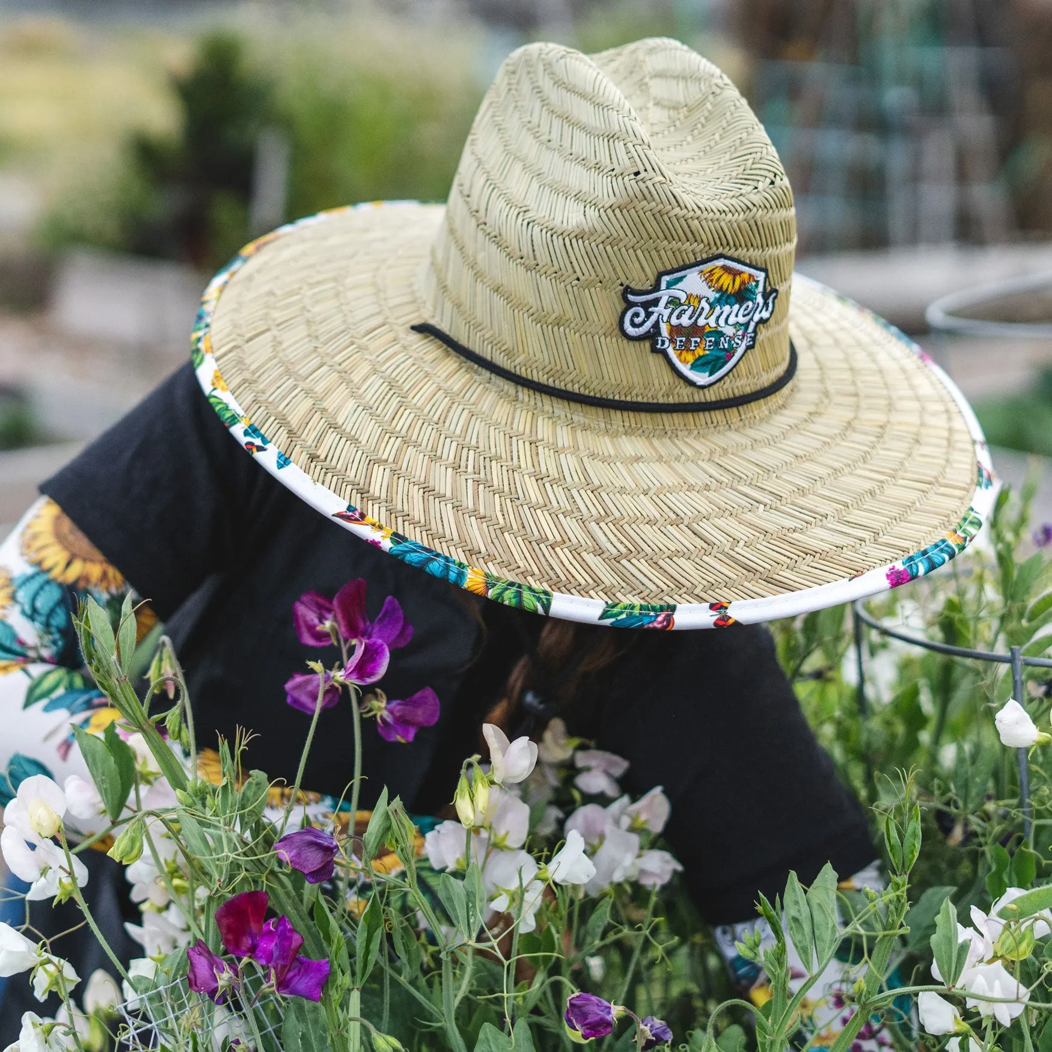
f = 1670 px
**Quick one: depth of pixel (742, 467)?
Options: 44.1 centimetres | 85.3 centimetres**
85.3 centimetres

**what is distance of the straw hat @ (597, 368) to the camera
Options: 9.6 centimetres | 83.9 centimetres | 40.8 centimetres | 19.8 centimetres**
83.9 centimetres

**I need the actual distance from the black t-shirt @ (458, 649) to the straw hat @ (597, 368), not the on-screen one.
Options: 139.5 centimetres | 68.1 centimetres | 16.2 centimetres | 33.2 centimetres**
16.2 centimetres

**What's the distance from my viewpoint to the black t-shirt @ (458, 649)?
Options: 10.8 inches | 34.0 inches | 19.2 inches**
34.0 inches

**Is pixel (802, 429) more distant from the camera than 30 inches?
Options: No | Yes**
Yes

